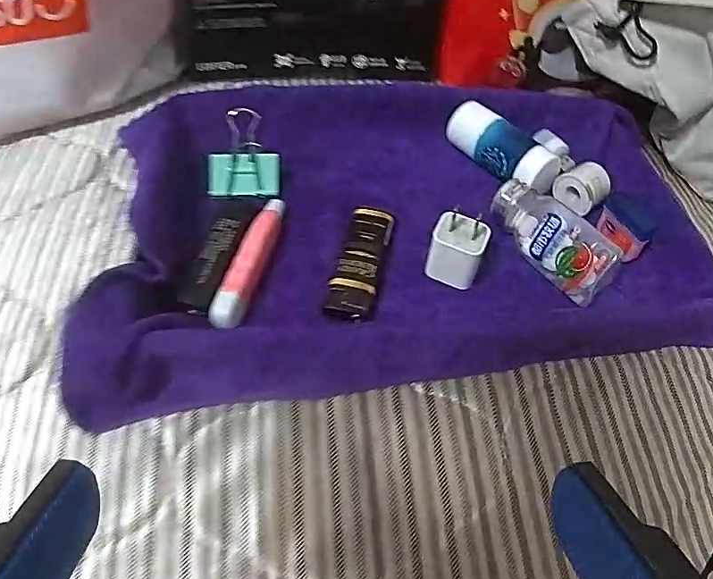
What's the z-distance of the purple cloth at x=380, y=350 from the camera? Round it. Around 24 cm.
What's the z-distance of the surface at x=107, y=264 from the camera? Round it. Around 30 cm.
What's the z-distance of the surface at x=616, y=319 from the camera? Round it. Around 25 cm.
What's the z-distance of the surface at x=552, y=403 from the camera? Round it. Around 26 cm.
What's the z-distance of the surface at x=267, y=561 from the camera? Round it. Around 20 cm.
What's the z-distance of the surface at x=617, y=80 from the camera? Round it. Around 36 cm.
